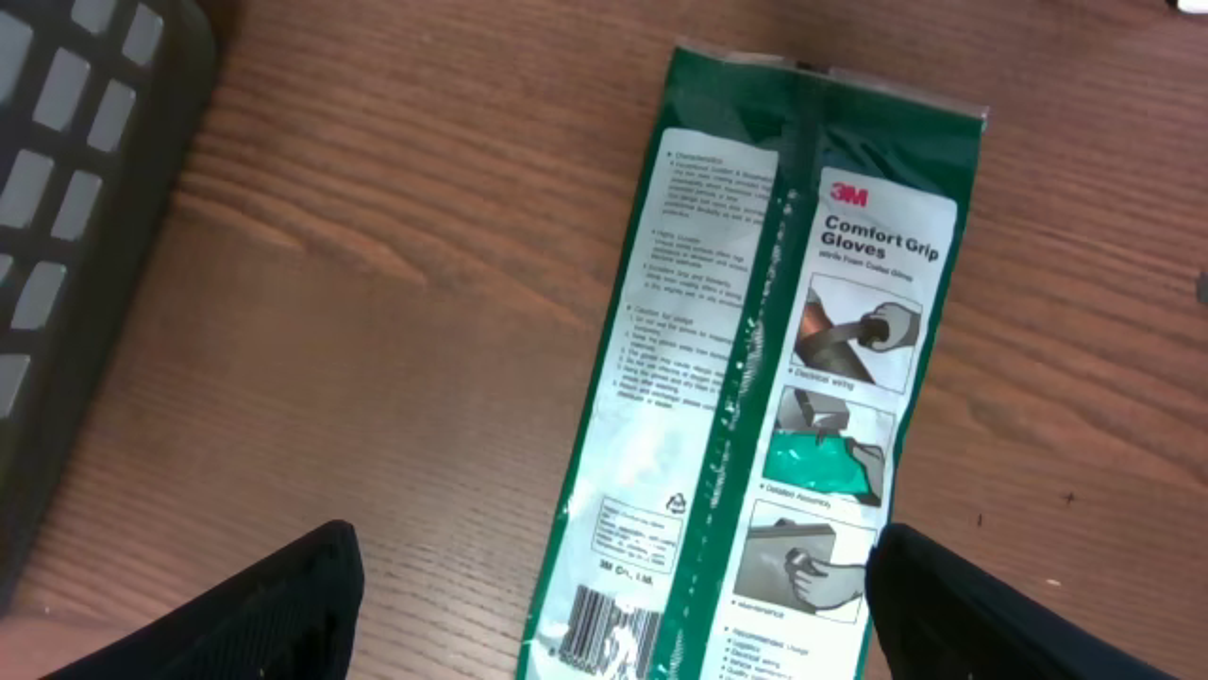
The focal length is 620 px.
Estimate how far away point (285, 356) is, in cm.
27.4
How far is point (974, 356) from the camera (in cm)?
26.0
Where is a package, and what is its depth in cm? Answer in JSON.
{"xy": [806, 186], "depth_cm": 25.6}
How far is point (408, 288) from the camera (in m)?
0.274
